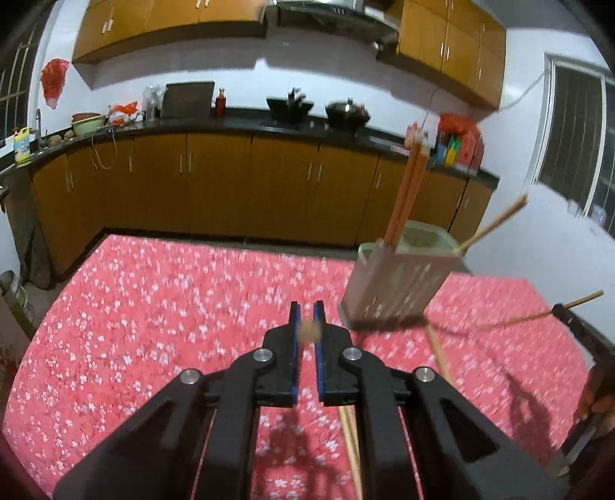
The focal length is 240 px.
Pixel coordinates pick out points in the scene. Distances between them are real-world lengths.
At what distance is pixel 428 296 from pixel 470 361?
139mm

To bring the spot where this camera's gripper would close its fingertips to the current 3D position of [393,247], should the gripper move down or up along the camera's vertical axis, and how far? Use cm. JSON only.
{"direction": "up", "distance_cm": 3.8}

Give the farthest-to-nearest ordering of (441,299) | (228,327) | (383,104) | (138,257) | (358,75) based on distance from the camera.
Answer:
(383,104)
(358,75)
(441,299)
(138,257)
(228,327)

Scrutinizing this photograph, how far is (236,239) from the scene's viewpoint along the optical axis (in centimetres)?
151.9

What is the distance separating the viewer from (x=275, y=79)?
137.8 centimetres

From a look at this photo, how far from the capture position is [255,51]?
123.2cm

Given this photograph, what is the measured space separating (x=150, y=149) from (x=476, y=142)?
7.636 ft

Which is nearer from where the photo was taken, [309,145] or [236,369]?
[236,369]

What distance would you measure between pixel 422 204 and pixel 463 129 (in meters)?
0.851

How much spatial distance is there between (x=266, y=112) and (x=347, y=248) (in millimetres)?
1165

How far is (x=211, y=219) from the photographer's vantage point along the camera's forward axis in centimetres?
136.4

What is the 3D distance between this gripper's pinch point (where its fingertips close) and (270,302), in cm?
20.2

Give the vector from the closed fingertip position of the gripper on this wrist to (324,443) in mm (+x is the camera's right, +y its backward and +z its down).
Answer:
(17, -42, 152)

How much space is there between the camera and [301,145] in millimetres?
1185

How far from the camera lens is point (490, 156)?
1.454 meters

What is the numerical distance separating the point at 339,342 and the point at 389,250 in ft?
0.520

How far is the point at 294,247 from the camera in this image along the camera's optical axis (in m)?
1.567

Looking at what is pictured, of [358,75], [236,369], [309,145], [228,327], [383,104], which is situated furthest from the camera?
[383,104]

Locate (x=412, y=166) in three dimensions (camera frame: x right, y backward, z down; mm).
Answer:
(74, -147, -59)

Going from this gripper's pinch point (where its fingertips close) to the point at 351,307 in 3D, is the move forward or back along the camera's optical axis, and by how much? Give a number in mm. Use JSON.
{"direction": "forward", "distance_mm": 165}

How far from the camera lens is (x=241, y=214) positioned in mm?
1372

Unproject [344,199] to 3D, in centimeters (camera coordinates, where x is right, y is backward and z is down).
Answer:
(22.8, -139.7, -31.2)

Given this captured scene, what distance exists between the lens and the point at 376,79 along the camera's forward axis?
1.430 metres

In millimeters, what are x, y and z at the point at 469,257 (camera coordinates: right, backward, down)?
(1458, -1751, 59)

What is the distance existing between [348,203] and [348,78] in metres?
1.018

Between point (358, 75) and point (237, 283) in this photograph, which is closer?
point (237, 283)
